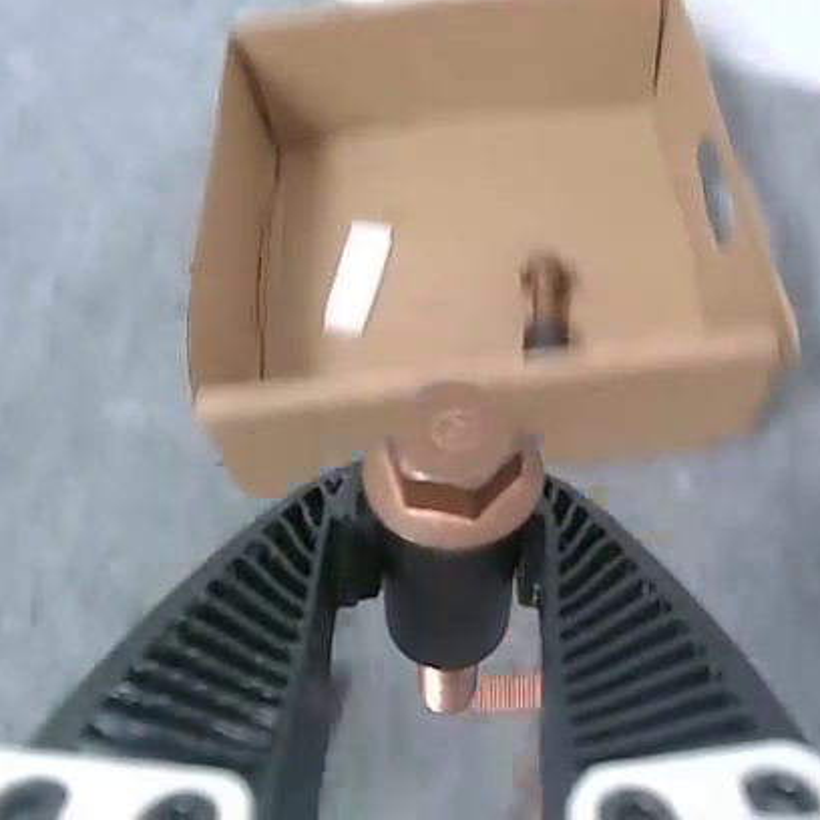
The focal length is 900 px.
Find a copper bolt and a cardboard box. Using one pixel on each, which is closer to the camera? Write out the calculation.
Copper bolt: pixel (455, 688), depth ≈ 14.1 cm
Cardboard box: pixel (501, 125), depth ≈ 43.0 cm
Compare the depths: 14.1 < 43.0
Closer to the camera: copper bolt
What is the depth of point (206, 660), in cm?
8.8
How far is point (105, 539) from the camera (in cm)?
33.1
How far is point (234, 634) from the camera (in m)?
0.093
